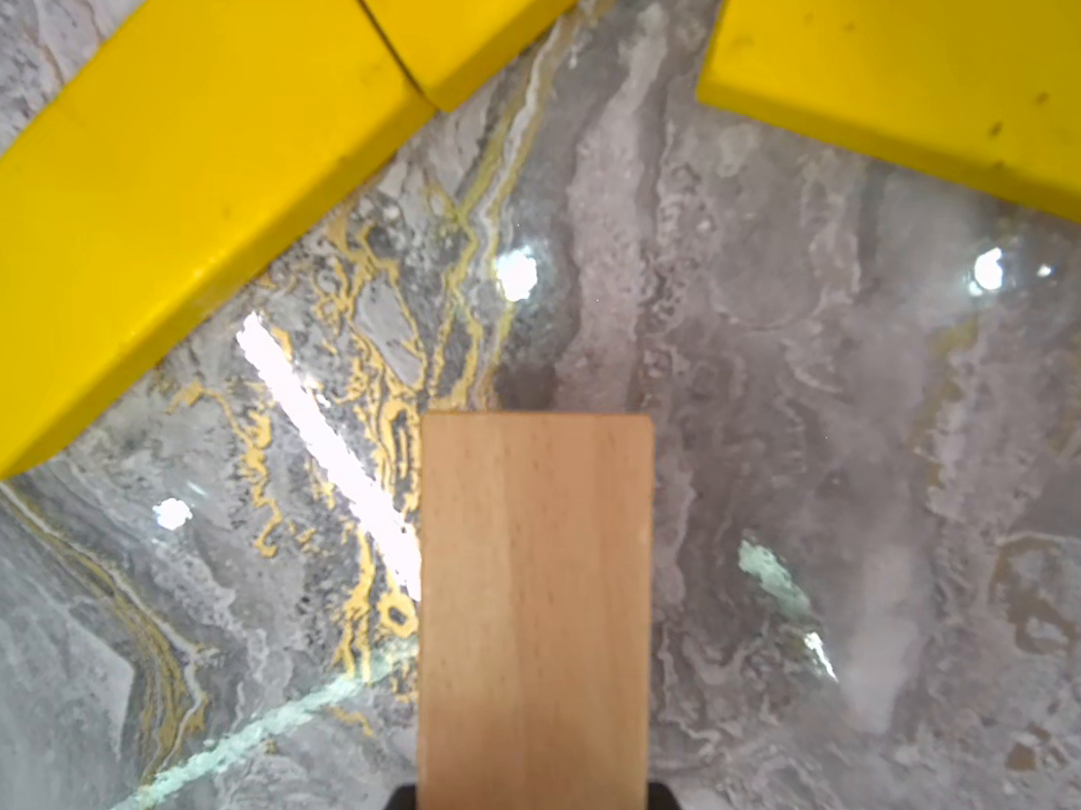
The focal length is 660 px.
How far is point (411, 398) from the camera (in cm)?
11.0
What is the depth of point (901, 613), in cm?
11.1
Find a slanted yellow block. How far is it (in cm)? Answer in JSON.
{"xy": [246, 99], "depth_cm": 8.6}
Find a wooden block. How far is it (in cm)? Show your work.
Pixel: (533, 484)
Edge pixels: (419, 729), (646, 731)
Apparent size = √((646 - 419)² + (731 - 729)²) = 227 px
Actual size ≈ 2.9 cm
Distance = focal length · actual size / apparent size = 660 · 2.9 / 227 = 8.4 cm
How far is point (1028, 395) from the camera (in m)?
0.100
